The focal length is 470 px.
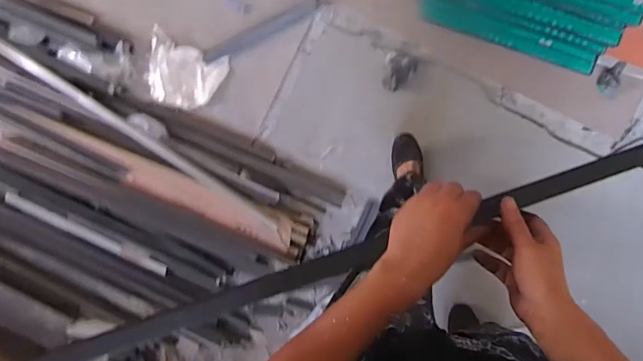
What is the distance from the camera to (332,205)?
4.954 feet

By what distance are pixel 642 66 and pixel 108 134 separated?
1656mm

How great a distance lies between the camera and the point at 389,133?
1468mm

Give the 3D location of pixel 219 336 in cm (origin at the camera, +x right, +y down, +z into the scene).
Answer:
(-32.0, 50.9, 156.5)

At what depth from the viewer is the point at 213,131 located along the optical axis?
1.589 m

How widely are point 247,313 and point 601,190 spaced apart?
47.27 inches

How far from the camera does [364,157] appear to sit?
4.891 ft

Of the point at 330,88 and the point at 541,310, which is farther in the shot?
the point at 330,88

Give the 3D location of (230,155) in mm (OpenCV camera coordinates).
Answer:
(-279, -78, 1576)

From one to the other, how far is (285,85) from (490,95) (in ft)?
2.108

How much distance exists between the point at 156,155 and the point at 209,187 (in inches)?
7.80

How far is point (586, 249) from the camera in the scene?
4.636 feet

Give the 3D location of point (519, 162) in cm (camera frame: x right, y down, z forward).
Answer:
(62.2, -5.7, 140.4)

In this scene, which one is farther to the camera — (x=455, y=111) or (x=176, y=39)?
(x=176, y=39)

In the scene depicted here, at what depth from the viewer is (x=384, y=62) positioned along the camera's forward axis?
1.463 m

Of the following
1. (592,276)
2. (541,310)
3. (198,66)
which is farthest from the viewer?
(198,66)

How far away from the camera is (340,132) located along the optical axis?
4.960 ft

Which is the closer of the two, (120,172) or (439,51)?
(439,51)

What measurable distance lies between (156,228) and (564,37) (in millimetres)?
1326

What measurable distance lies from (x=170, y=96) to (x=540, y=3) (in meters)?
1.145

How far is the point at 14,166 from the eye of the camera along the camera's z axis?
1771 millimetres

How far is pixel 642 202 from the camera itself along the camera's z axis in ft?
4.323

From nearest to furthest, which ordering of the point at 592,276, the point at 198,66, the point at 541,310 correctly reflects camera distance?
1. the point at 541,310
2. the point at 592,276
3. the point at 198,66
